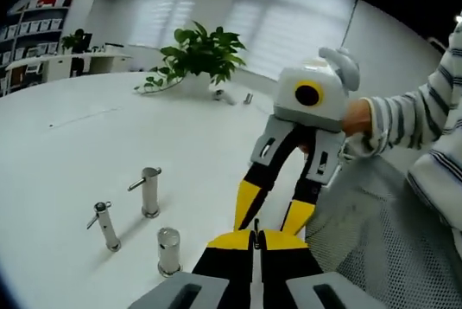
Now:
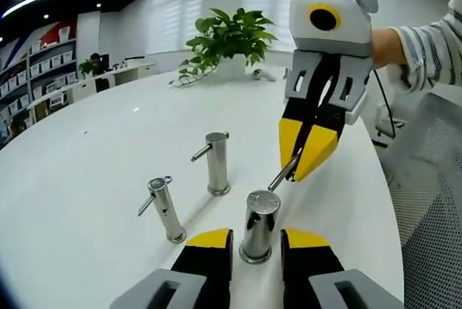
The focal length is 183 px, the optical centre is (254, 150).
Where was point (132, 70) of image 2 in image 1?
[108, 57]
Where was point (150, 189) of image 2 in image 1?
[95, 211]
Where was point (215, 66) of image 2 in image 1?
[181, 79]
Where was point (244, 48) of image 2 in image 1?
[212, 68]
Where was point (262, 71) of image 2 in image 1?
[224, 92]
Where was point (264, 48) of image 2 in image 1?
[232, 69]
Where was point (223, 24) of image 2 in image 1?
[199, 39]
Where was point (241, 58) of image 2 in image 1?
[206, 76]
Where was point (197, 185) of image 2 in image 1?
[134, 204]
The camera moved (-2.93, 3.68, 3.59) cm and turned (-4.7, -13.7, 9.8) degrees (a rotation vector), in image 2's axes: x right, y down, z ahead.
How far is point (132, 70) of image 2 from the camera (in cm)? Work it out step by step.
In image 1: (108, 57)
Lens distortion: too large to triangulate
Estimated depth ≈ 238.0 cm
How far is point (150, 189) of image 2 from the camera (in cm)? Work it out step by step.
In image 1: (95, 211)
Lens distortion: too large to triangulate
Estimated depth ≈ 10.3 cm
